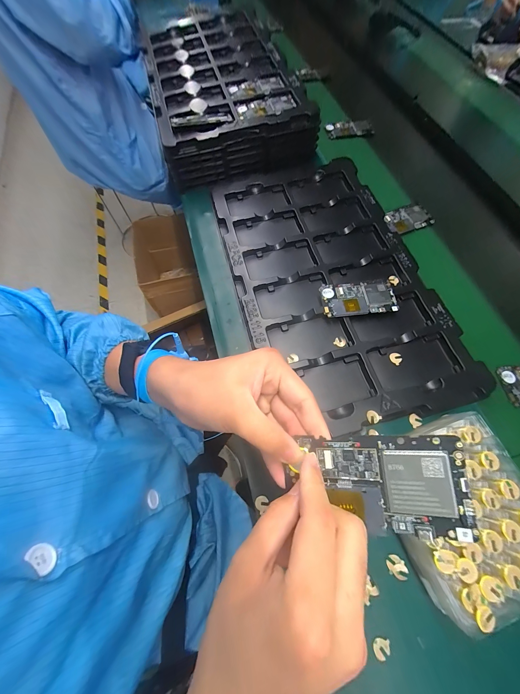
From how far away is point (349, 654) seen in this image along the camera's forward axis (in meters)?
0.122

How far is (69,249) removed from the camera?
1.284 meters

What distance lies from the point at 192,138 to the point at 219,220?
0.161 metres

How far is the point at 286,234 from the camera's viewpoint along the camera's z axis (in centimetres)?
49.9

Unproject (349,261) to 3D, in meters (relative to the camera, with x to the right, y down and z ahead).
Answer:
(0.169, -0.161, 0.476)

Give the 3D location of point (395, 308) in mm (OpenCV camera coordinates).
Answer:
(228, -64, 423)

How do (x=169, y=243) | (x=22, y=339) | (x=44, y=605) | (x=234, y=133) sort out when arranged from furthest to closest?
(x=169, y=243)
(x=234, y=133)
(x=22, y=339)
(x=44, y=605)

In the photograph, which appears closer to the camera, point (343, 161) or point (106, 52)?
point (343, 161)

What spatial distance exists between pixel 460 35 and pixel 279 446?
5.416ft

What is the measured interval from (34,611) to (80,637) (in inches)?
2.06

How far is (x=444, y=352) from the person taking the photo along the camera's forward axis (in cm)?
40.1

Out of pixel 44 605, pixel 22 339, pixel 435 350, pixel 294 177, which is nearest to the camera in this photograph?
pixel 44 605

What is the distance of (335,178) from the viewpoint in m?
0.566

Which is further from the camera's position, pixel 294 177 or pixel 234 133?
pixel 294 177

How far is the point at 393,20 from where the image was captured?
918 millimetres

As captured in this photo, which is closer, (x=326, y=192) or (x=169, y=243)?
(x=326, y=192)

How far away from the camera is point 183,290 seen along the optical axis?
3.206 ft

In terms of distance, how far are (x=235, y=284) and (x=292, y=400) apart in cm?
29.9

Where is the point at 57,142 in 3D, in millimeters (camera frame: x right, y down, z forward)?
(-677, -681, 840)

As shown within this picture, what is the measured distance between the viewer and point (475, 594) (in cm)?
24.7

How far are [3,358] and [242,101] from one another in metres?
0.676

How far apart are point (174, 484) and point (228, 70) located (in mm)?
912

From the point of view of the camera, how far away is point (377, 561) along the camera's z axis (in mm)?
308
